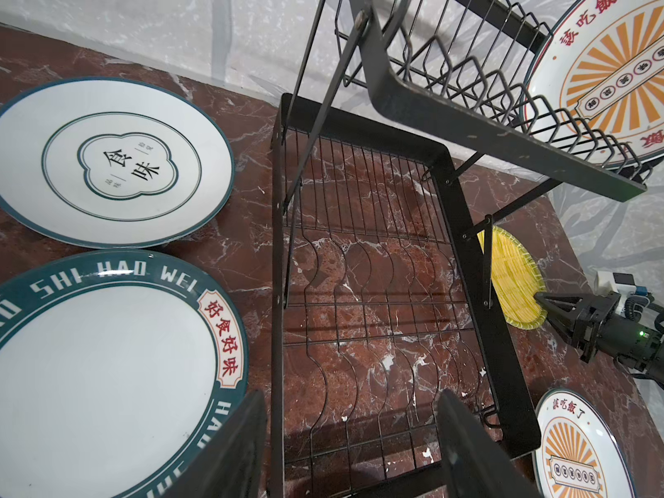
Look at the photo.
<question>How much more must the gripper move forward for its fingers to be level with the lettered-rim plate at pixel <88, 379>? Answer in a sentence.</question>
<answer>The forward distance from the fingertips along the gripper's axis to the lettered-rim plate at pixel <88, 379> is 8.9 cm.</answer>
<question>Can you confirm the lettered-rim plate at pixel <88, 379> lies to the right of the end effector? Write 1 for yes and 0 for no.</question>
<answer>0</answer>
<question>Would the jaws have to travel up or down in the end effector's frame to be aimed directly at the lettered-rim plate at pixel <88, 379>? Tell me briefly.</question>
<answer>The gripper should go down.</answer>
